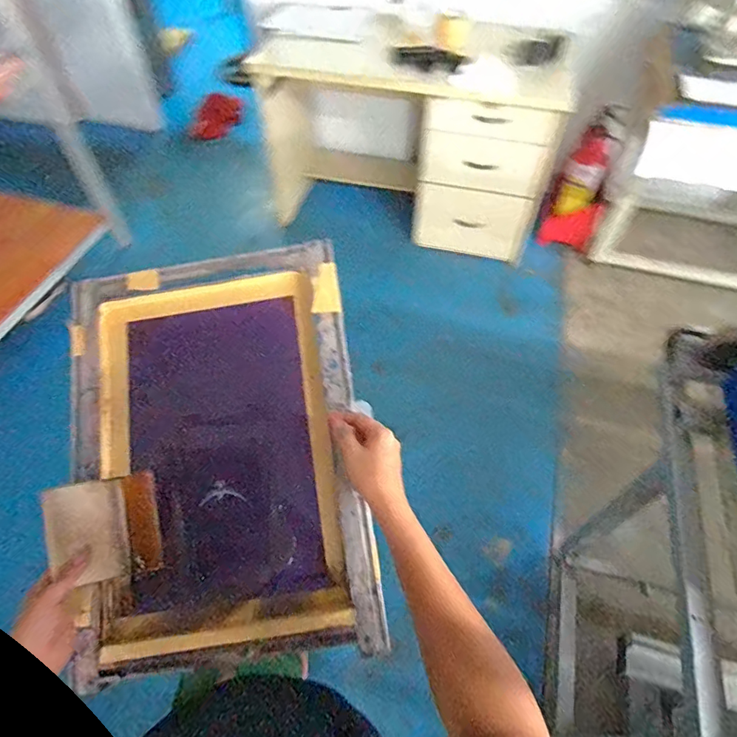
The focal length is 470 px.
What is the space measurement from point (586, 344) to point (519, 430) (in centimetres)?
43.5

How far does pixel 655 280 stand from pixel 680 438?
133.4 centimetres

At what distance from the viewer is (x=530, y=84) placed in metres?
1.684

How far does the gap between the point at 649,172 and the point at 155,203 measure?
212.9 centimetres

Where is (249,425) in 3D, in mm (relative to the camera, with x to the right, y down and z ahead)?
(-170, 82, 681)

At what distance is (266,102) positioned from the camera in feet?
6.635

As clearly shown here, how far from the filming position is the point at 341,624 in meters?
0.579

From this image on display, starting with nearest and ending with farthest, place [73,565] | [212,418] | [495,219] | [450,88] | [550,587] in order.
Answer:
1. [73,565]
2. [212,418]
3. [550,587]
4. [450,88]
5. [495,219]

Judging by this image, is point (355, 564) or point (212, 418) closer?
point (355, 564)

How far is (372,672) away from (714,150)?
1589 millimetres

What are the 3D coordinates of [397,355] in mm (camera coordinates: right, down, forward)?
(128, -57, 2054)

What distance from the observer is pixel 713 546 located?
775 mm

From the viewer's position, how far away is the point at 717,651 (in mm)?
694

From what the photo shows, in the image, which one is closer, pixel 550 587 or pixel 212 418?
pixel 212 418

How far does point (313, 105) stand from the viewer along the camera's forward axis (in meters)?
2.103

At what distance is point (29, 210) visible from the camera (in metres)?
1.932

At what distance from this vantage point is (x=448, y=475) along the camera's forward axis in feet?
5.774

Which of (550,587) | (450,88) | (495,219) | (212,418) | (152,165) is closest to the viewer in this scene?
(212,418)

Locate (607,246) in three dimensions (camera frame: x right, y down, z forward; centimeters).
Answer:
(102.0, -51.9, 202.0)

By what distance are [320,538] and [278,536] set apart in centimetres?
5.6

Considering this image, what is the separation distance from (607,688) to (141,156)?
2.761 m

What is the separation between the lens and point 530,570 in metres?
1.419
